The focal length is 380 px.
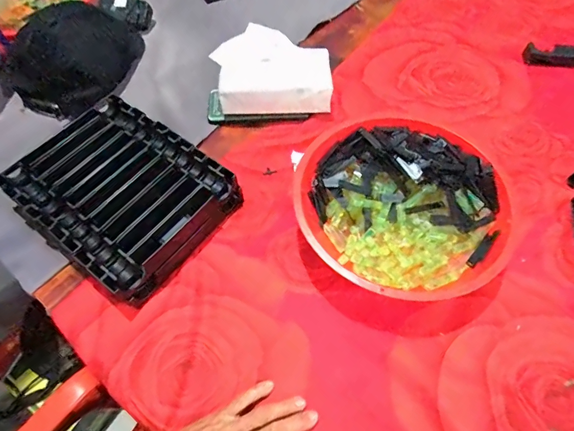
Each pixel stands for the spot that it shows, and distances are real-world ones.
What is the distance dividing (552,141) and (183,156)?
0.537 m

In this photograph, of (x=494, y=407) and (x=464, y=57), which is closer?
(x=494, y=407)

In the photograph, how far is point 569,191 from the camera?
512mm

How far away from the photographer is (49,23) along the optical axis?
24.86 inches

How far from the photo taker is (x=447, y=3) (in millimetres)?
752

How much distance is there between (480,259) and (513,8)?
586 mm

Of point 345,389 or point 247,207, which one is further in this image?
point 247,207

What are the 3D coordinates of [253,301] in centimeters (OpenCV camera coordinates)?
(-4.0, 10.2, 45.1)

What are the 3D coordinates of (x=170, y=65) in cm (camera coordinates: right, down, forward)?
(-21.6, -27.8, 70.4)

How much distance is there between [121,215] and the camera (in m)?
0.457

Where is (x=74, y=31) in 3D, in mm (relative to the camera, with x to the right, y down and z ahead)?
(-365, -315, 651)

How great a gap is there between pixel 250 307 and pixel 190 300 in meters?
0.073

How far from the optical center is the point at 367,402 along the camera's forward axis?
39.0cm

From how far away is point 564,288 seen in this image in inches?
17.88

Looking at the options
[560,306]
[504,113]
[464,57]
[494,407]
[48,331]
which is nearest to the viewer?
[494,407]

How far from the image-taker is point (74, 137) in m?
0.530

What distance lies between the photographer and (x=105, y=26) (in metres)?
0.674

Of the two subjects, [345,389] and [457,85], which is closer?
[345,389]

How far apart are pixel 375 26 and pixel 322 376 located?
2.062ft

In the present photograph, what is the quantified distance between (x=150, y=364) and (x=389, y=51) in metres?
0.623

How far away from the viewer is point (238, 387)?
1.335 ft

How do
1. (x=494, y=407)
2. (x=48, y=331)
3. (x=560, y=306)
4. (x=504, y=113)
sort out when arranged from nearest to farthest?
(x=494, y=407) < (x=560, y=306) < (x=504, y=113) < (x=48, y=331)

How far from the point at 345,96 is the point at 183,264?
36.4cm
